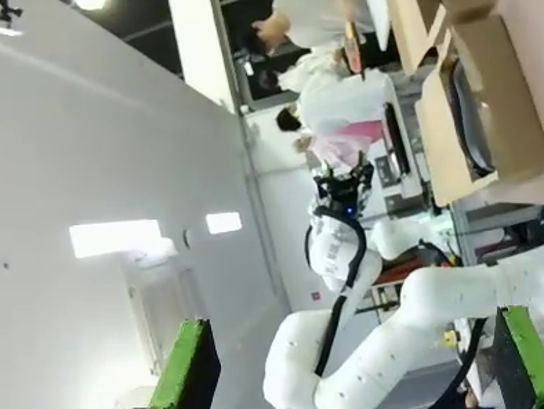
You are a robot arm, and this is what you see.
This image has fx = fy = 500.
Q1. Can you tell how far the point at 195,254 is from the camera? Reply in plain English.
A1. The point at 195,254 sits 413 centimeters from the camera.

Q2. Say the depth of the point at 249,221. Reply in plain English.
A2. The range from the camera to the point at 249,221 is 597 centimeters.

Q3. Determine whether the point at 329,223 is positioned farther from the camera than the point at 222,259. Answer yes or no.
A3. No

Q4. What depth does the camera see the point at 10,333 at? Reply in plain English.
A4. The camera is separated from the point at 10,333 by 190 centimeters.

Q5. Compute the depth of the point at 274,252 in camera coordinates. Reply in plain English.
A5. Looking through the camera, the point at 274,252 is about 658 centimeters away.

